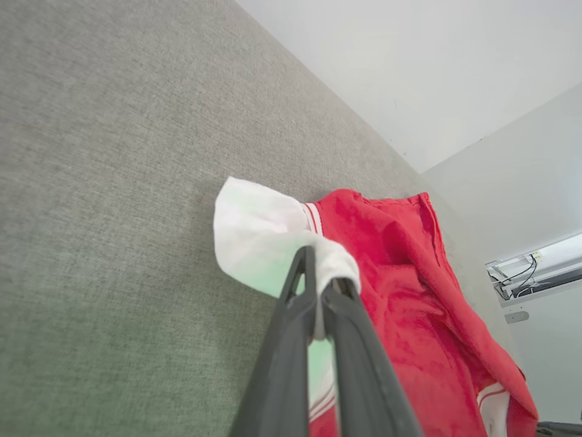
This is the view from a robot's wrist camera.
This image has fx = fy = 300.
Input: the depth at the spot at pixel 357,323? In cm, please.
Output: ~6.8 cm.
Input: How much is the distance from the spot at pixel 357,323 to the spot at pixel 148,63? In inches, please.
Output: ~7.6 in.
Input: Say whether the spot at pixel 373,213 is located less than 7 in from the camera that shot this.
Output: No.
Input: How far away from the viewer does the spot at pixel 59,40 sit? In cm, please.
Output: ~15.4 cm.
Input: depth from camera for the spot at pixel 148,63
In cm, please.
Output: ~18.4 cm.
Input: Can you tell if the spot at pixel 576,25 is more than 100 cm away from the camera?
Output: No.
